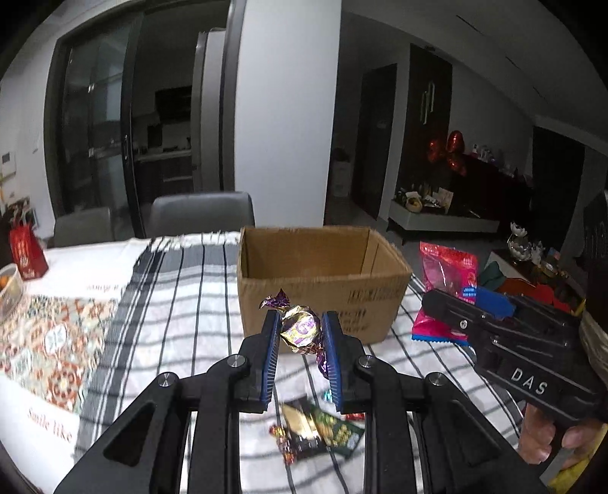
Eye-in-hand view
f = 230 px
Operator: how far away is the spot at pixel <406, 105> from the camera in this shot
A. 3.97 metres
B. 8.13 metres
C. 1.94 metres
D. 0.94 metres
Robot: C. 1.94 metres
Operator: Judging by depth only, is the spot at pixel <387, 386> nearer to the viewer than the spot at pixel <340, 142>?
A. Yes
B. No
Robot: A. Yes
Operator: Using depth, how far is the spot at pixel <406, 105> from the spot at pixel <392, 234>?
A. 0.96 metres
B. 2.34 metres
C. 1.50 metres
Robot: C. 1.50 metres
